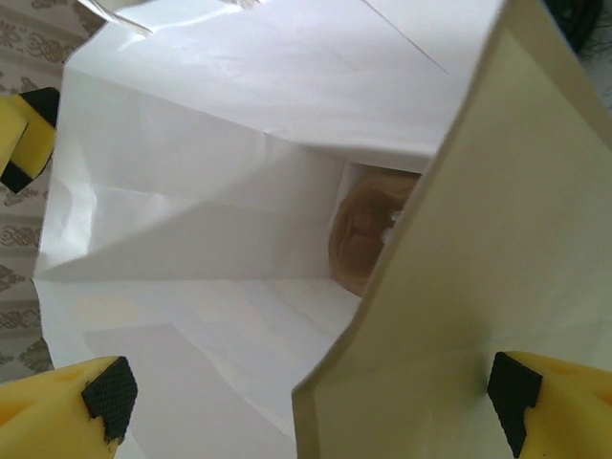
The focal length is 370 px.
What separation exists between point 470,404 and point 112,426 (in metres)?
0.089

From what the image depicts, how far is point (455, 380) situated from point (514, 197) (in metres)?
0.050

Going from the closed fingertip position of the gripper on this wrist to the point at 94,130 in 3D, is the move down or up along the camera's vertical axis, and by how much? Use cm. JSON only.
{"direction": "up", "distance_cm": 10.6}

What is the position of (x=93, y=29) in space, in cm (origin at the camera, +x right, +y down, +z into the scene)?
(-32.8, -30.4, 56.1)

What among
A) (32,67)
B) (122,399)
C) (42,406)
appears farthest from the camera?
(32,67)

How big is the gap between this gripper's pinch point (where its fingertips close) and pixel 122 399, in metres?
0.046

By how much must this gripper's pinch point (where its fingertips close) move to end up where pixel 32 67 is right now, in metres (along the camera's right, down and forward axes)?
(-0.395, -0.266, 0.432)

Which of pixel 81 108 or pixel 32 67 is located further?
pixel 32 67

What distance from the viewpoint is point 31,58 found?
522 millimetres

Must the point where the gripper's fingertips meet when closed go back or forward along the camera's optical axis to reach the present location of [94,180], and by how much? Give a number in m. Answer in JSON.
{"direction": "forward", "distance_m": 0.185}

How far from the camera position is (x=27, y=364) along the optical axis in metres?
0.626

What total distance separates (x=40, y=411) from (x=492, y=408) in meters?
0.107

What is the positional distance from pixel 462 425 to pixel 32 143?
11.63 inches

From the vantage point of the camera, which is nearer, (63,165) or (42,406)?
(42,406)

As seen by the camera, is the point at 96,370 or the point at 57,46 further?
the point at 57,46

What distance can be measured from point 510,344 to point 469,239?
0.041 meters

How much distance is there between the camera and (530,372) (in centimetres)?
7.9

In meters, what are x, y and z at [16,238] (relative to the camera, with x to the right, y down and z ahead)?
(-0.449, 0.014, 0.568)

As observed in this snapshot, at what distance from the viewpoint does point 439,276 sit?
3.51 inches

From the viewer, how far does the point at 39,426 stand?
0.205 ft

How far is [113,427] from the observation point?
0.277 feet

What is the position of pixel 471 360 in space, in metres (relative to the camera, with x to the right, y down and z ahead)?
(0.044, 0.035, 0.100)

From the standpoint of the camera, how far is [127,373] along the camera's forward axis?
0.091 metres

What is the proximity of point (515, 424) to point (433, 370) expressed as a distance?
0.81 inches

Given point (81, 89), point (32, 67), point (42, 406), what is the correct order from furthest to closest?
1. point (32, 67)
2. point (81, 89)
3. point (42, 406)

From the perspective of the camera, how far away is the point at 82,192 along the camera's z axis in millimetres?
277

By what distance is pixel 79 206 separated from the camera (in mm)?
279
